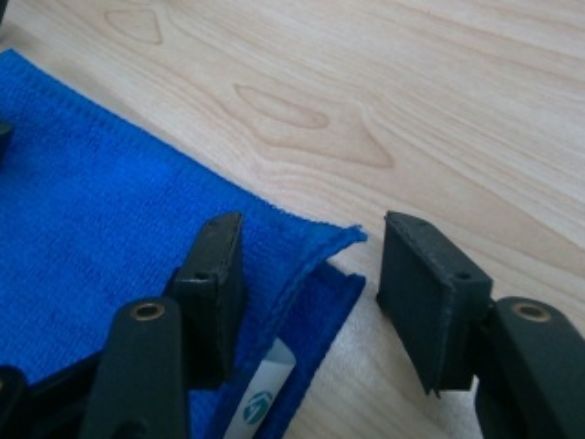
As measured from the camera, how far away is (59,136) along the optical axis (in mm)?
113

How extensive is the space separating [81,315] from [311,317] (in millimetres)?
55

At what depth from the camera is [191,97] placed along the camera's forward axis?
14.0cm

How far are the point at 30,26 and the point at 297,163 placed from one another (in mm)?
128

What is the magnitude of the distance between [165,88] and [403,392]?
0.124 m

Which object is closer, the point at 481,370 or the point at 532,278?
the point at 481,370

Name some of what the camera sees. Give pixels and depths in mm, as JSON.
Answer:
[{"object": "white label", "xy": [262, 403], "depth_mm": 79}]

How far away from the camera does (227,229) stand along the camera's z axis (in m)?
0.086

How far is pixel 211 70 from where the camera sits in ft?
0.473

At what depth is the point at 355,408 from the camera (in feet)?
0.325

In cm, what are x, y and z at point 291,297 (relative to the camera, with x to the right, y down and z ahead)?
(0.0, 1.6, 8.3)

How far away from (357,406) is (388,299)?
0.092ft

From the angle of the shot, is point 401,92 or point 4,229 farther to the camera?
point 401,92

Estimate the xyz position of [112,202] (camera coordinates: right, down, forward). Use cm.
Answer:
(-4.7, -0.5, 10.2)

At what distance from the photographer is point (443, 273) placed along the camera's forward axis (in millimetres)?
69

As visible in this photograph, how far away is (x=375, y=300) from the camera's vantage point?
109 mm

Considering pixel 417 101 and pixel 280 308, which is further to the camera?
pixel 417 101

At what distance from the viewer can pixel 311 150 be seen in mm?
129
